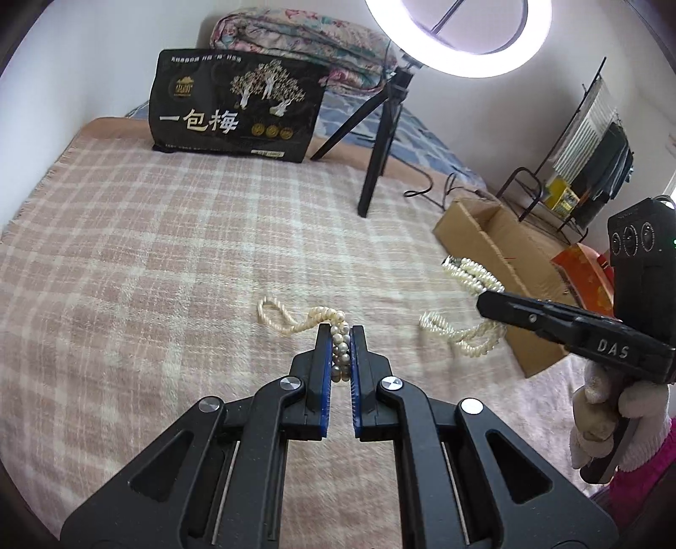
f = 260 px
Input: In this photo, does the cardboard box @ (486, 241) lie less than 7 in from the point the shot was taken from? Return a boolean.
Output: false
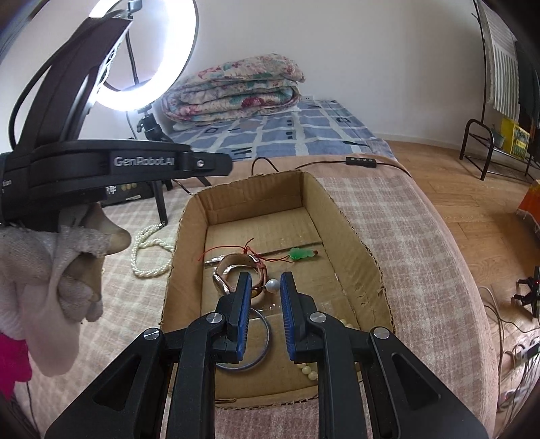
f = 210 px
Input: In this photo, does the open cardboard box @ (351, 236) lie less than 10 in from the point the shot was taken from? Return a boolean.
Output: true
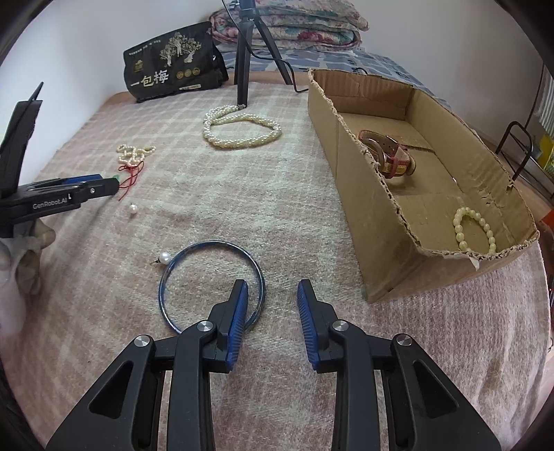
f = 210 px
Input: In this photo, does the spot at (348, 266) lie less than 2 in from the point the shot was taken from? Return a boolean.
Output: false
